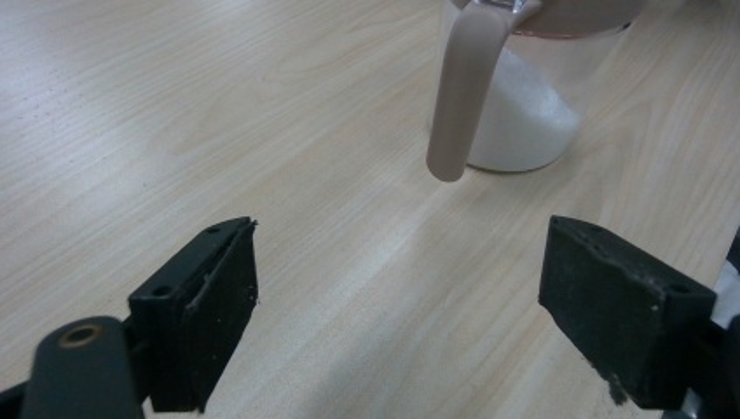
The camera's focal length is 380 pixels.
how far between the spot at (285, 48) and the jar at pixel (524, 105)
186 millimetres
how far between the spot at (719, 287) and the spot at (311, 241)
178 millimetres
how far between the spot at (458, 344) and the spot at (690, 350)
92 millimetres
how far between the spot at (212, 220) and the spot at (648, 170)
228 millimetres
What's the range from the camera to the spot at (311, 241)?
177 millimetres
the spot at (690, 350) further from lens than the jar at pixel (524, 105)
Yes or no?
no
